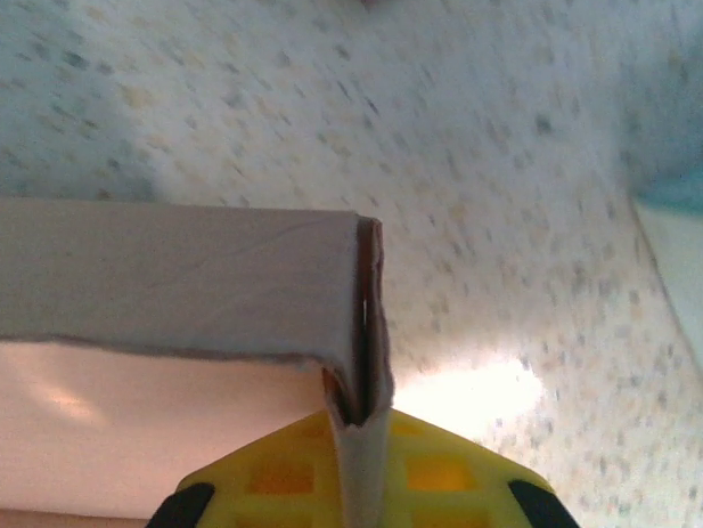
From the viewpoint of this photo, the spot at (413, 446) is 73 millimetres away.
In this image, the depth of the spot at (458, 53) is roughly 99 millimetres.
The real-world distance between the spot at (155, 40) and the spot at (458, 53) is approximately 70 millimetres.
